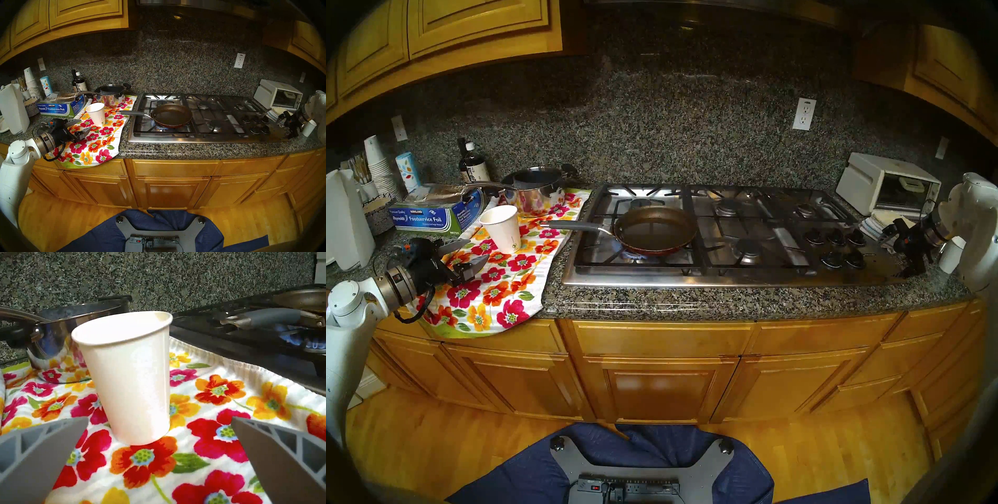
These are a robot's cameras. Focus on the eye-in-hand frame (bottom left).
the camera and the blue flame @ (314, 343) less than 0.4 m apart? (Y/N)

Y

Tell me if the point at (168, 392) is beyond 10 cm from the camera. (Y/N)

Y

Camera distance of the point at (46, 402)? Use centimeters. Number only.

29.1

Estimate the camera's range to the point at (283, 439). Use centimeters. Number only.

8.4

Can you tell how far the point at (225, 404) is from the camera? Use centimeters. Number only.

24.3

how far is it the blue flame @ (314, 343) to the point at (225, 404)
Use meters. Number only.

0.182

